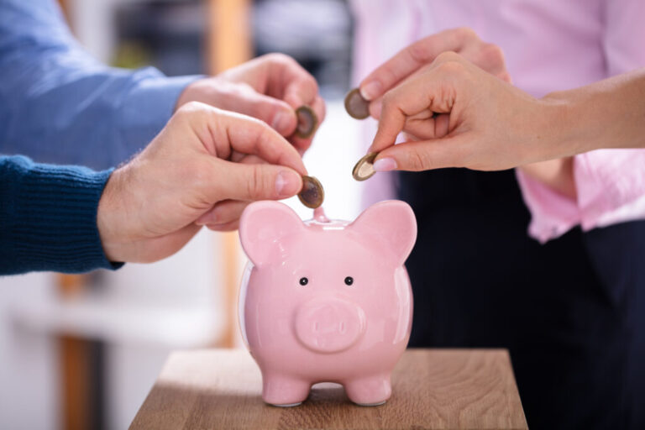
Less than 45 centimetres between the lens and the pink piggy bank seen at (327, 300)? no
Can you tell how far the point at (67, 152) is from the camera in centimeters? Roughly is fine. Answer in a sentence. The point at (67, 152) lies at roughly 95 centimetres from the camera.
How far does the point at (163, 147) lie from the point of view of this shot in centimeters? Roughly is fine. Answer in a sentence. From the viewpoint of this photo, the point at (163, 147) is 72 centimetres away.
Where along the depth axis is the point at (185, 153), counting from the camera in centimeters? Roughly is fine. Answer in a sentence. The point at (185, 153) appears at a camera distance of 72 centimetres.
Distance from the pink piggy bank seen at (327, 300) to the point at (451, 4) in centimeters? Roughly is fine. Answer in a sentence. Taking depth into account, the point at (451, 4) and the pink piggy bank seen at (327, 300) are 36 centimetres apart.
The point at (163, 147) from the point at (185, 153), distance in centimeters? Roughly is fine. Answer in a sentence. The vector from the point at (163, 147) to the point at (185, 153) has a length of 2 centimetres.
